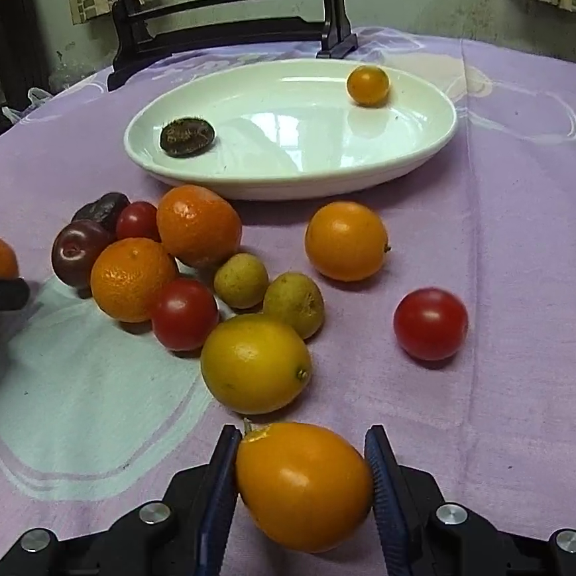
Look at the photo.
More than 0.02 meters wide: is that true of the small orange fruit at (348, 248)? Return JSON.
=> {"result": true}
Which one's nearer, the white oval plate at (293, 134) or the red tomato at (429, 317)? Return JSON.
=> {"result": "red tomato"}
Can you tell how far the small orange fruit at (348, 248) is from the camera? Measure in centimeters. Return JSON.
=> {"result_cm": 17.8}
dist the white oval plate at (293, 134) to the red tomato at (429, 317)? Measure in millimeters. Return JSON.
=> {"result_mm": 214}
